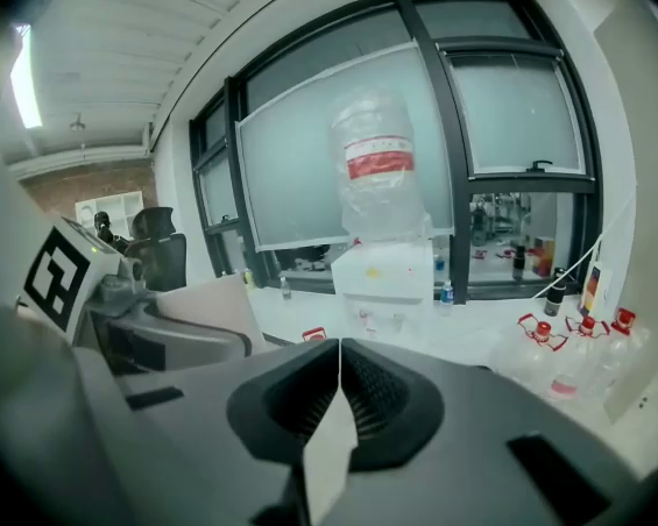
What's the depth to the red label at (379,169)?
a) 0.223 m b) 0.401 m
b
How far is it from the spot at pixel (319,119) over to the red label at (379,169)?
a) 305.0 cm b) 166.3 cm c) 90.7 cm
c
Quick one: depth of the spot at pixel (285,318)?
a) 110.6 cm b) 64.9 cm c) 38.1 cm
a
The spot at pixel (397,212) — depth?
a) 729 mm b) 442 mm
b
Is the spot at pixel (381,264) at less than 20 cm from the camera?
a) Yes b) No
b
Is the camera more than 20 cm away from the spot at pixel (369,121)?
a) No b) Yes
b
